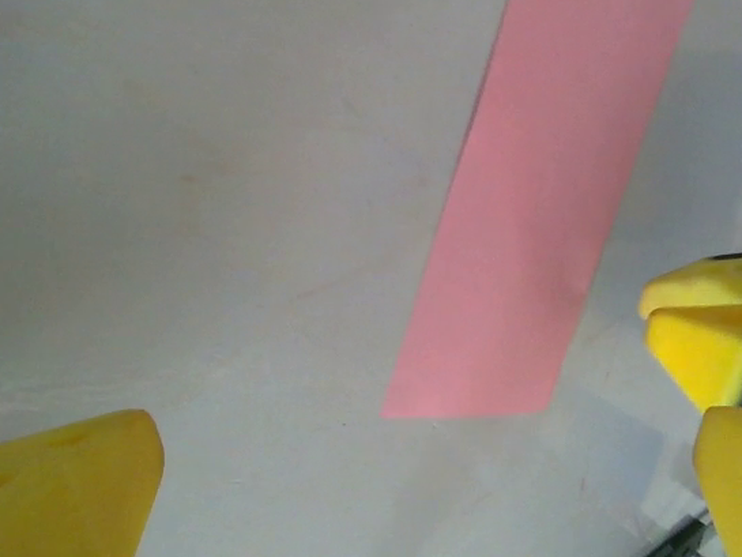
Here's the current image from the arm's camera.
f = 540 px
Relative to the jaws, the side-to-side position of the pink paper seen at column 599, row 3 is 0.07 m to the right.
Measured in the wrist cam image, the pink paper's vertical distance from the end effector's aim line is 0.06 m up.
The forward distance from the fingertips along the tool axis to the pink paper is 0.15 m.
